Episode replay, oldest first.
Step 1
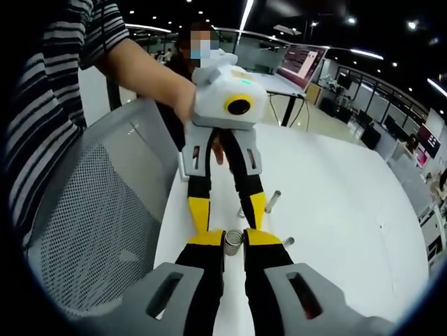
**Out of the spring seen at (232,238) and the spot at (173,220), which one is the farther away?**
spot at (173,220)

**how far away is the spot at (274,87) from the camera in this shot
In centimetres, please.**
50.4

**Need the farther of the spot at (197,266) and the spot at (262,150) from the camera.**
spot at (262,150)

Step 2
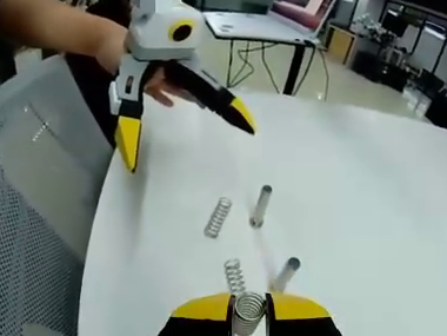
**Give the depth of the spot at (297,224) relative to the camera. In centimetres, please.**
29.3

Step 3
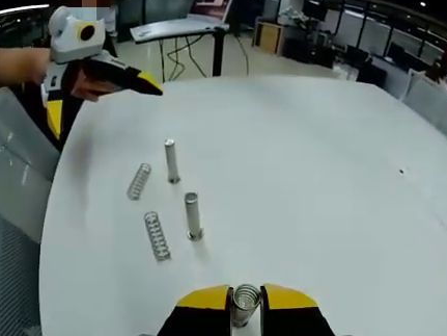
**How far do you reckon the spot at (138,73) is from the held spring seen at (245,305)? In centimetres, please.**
30.4

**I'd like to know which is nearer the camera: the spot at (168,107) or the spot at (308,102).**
spot at (168,107)

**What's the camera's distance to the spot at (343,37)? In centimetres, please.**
371.8

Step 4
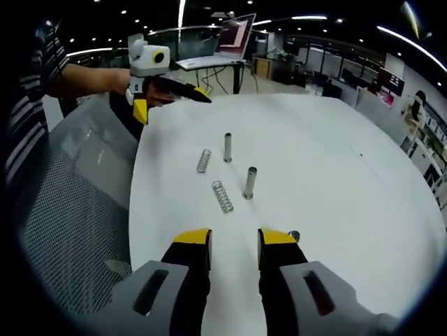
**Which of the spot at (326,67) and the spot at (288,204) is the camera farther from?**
spot at (326,67)

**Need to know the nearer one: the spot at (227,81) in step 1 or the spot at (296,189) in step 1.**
spot at (227,81) in step 1

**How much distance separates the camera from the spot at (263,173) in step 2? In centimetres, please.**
36.0

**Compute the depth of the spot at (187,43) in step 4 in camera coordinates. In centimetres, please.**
335.4

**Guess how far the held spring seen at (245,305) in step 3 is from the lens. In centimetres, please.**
10.2

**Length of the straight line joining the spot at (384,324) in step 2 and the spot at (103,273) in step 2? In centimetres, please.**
30.5

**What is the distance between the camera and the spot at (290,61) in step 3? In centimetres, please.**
407.7

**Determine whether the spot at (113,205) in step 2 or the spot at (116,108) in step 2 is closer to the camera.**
spot at (116,108) in step 2

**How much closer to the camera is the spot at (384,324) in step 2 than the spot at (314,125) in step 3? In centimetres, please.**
22.9

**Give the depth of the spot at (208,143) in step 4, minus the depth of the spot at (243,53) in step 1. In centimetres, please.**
-349.6

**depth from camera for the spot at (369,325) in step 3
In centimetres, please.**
13.3

